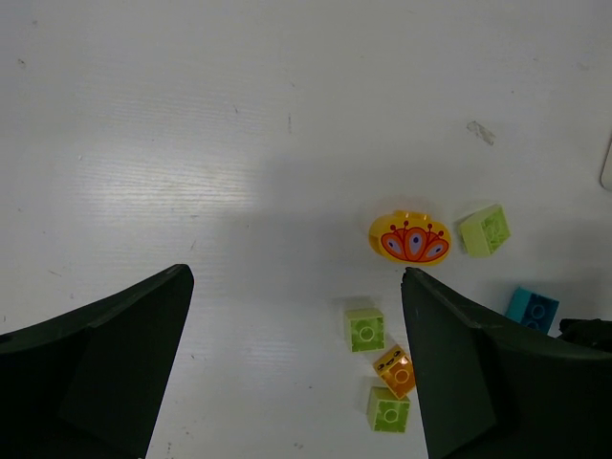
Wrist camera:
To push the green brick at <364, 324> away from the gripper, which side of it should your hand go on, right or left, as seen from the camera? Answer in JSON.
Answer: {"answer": "left"}
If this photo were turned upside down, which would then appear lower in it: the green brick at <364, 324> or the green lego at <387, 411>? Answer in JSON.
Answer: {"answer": "the green brick"}
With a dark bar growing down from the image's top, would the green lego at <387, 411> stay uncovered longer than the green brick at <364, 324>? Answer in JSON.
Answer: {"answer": "yes"}
